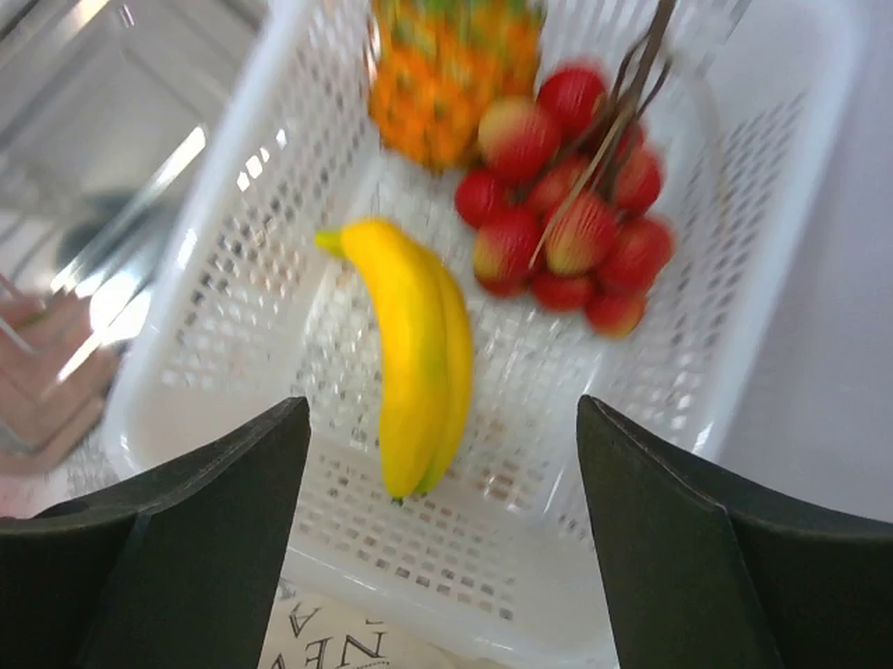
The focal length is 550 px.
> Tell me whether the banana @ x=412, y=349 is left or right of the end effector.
left
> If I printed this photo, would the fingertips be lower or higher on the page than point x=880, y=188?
Lower.
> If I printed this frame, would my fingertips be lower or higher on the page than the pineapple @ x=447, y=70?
Lower.
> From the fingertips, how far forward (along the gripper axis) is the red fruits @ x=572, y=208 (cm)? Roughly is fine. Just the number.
13
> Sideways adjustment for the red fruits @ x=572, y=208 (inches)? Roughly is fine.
right by 2
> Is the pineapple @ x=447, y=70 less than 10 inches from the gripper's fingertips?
Yes.
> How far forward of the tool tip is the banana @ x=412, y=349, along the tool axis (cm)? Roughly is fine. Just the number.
9
